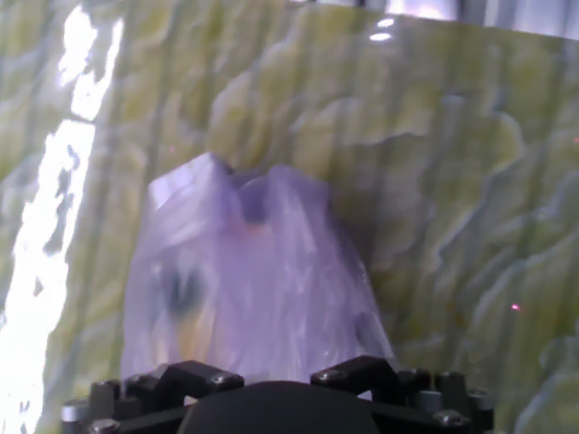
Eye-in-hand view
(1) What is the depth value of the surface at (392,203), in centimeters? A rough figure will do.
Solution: around 45 cm
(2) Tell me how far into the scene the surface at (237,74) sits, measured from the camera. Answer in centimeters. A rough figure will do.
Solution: around 47 cm
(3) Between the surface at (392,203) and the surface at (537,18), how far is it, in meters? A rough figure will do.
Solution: around 0.18 m
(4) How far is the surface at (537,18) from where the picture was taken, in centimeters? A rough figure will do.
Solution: around 43 cm
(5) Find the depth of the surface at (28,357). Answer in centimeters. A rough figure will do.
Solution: around 51 cm
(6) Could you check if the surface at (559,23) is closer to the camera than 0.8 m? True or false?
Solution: true
